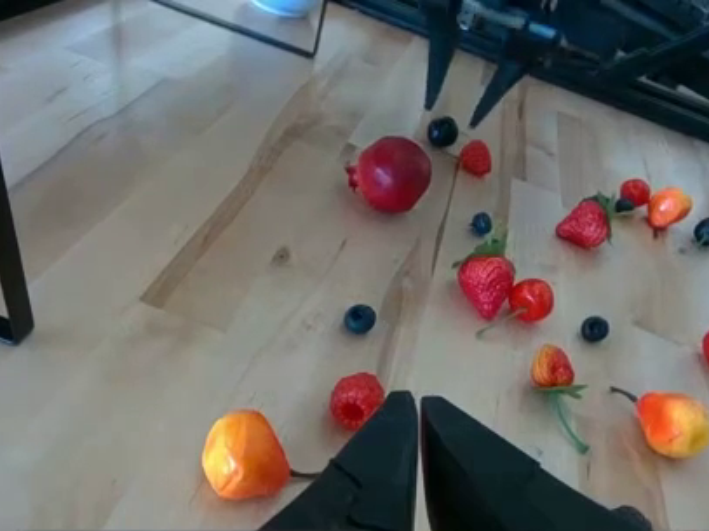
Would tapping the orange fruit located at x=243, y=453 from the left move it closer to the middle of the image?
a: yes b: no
a
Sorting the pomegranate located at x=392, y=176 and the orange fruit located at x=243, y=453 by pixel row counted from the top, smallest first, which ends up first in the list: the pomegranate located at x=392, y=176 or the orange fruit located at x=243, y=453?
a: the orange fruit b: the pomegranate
b
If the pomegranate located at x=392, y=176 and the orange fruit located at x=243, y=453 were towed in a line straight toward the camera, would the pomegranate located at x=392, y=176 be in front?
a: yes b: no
b
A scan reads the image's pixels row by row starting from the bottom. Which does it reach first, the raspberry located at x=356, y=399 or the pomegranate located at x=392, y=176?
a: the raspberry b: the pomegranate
a
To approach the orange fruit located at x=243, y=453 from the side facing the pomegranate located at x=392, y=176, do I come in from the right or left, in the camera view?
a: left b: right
b
